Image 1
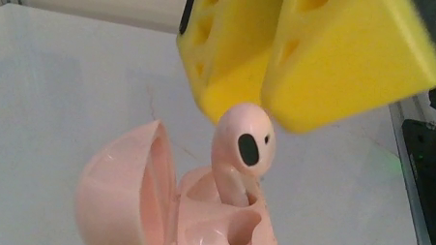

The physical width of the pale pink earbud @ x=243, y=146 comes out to 13mm.
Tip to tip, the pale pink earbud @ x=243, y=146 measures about 22mm.
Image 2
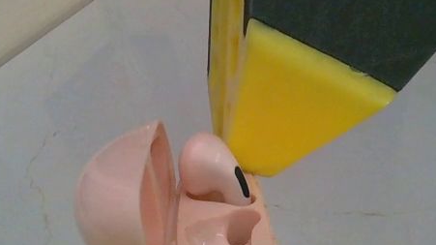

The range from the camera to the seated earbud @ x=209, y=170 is 83mm.
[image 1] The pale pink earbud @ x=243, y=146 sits 78mm from the camera.
